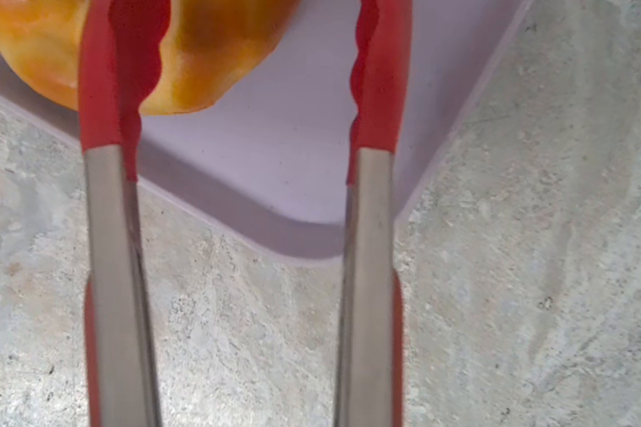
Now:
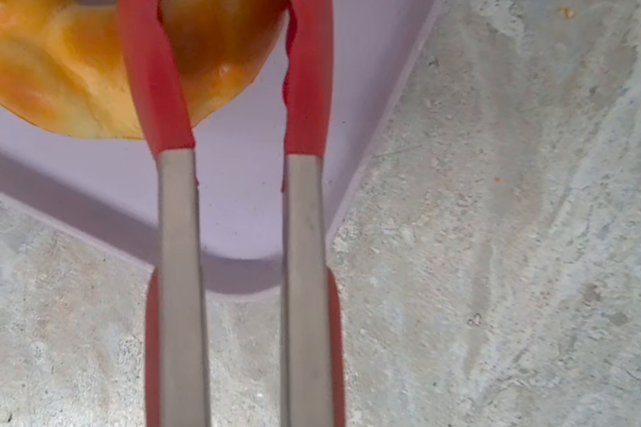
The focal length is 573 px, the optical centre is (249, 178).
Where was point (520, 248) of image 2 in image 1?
[600, 232]
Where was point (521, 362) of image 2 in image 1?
[589, 349]
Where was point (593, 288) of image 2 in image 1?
out of view
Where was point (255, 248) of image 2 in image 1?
[322, 212]
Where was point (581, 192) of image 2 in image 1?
out of view
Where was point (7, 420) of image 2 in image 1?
[48, 372]
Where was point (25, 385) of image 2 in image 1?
[70, 337]
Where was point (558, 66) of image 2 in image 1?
out of view
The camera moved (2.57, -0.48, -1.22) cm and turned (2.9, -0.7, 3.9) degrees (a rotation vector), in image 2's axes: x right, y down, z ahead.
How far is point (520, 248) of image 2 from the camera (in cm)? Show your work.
In image 1: (600, 232)
Lens distortion: small
Without the rotation = (600, 232) rotated by (-2.9, 0.7, -3.9) degrees = (615, 237)
Disparity in x = 615 - 520 = 95 px
Pixels from centre = 615 - 249 = 366 px
Depth = (focal length * move right - pixels from centre * move ahead) / disparity = (573 * 2.57 - 366 * (-1.22)) / 95 = (1472.61 - (-446.52)) / 95 = 1919.13 / 95 = 20.2 cm
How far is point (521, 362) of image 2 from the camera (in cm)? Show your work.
In image 1: (589, 349)
Lens distortion: small, but non-square pixels can throw off triangulation
Depth by eye ≈ 20.4 cm
